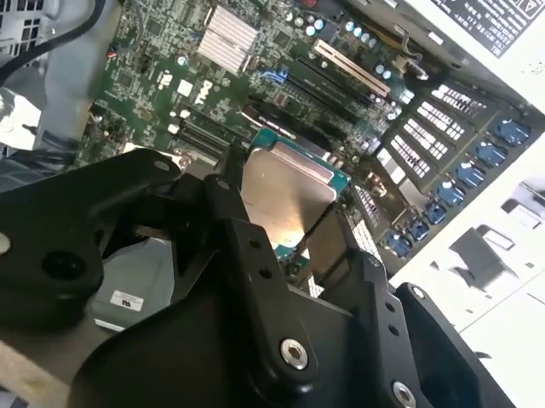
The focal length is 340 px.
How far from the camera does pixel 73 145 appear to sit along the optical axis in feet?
1.256

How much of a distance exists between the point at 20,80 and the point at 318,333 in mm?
317

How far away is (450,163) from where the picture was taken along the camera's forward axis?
0.269m

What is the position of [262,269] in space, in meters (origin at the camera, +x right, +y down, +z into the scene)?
(-0.002, 0.015, 0.079)

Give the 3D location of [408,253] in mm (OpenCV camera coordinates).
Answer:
(116, 43, 286)

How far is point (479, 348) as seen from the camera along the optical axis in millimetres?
623

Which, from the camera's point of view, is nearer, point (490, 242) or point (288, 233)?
point (288, 233)

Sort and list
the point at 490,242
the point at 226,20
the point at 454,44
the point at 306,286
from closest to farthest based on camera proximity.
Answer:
the point at 454,44
the point at 226,20
the point at 306,286
the point at 490,242

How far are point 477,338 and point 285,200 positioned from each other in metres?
0.643

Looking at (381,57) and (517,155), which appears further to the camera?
(381,57)

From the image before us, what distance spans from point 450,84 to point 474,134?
0.262 feet

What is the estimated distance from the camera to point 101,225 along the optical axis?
8.1cm

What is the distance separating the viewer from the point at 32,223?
6.6 centimetres

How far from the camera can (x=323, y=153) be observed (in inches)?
11.96

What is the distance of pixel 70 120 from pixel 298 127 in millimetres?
251

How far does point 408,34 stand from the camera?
258mm

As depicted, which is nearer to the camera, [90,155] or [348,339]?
[348,339]

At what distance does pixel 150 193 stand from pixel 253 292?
4.6 cm

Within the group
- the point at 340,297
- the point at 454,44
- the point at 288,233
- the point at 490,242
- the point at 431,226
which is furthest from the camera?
the point at 490,242

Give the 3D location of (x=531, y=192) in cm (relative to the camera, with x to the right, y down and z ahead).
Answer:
(33.7, -1.4, 43.2)

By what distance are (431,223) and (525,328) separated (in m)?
0.498

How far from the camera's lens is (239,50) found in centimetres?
31.5

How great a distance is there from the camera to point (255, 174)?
0.137 meters
